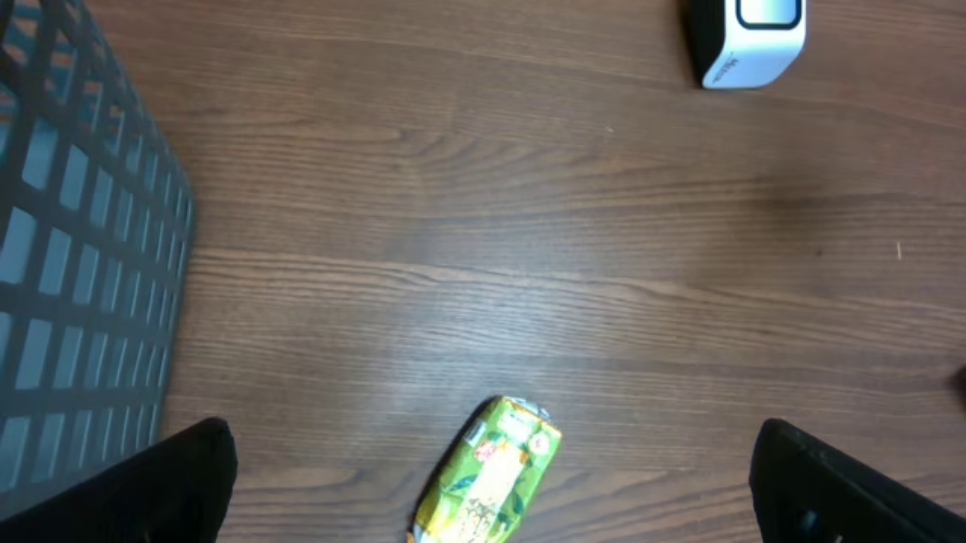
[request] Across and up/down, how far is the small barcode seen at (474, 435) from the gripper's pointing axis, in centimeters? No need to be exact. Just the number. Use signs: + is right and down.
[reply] (-1, 19)
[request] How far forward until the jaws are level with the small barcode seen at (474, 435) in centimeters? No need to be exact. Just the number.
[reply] 20
